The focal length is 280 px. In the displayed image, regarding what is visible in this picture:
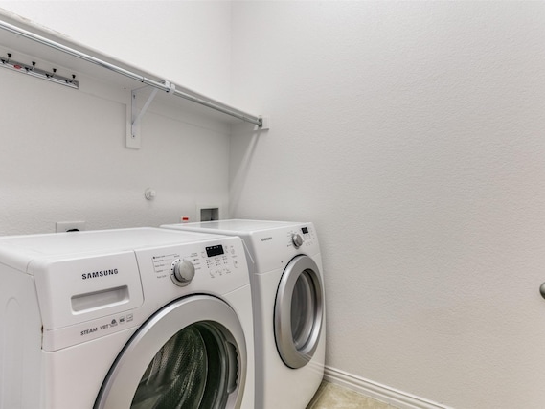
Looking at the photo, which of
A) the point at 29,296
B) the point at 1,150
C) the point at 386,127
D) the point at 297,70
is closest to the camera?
the point at 29,296

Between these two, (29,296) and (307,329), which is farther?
(307,329)

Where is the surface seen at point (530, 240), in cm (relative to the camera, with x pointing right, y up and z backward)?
(99, -14, -112)

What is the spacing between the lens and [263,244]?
1.10 metres

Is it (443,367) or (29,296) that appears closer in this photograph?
(29,296)

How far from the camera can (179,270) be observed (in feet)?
2.34

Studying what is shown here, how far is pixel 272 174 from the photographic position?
1.77 m

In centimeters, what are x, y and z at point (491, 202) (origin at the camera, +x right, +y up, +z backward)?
(90, 1, -118)

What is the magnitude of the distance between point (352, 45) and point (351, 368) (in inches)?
67.0

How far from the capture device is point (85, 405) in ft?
1.76

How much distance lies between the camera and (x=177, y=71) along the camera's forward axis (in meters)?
1.64

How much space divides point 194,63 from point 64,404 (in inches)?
69.9

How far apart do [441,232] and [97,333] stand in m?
1.33

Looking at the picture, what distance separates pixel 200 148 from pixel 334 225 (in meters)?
0.95

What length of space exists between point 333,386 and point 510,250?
41.6 inches

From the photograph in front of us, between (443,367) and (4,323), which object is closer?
(4,323)

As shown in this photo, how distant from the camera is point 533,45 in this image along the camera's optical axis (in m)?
1.12

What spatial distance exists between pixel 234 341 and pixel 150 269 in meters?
0.36

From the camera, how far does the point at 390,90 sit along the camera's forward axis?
1404 millimetres

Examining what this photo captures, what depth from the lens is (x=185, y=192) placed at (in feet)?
5.51

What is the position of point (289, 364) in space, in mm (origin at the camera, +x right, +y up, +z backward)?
(69, -656, -1157)

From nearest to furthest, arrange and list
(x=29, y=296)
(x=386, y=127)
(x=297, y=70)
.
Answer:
(x=29, y=296) → (x=386, y=127) → (x=297, y=70)

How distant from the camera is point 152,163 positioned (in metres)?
1.49
